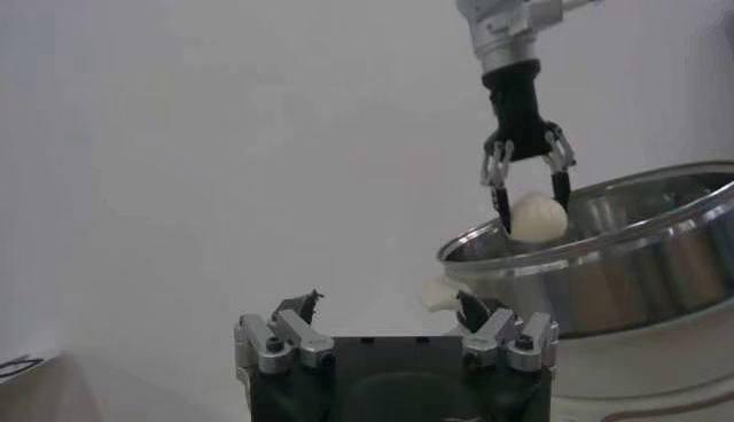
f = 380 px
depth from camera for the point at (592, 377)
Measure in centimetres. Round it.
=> Around 29 centimetres.
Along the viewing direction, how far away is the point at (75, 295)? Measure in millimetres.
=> Depth: 617 millimetres.
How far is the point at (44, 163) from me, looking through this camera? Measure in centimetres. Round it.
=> Its depth is about 60 centimetres.
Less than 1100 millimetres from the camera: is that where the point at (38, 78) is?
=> yes
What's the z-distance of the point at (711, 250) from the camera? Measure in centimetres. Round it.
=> 26 centimetres, roughly.
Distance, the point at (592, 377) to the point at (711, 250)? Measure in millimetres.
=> Straight line: 126 millimetres.
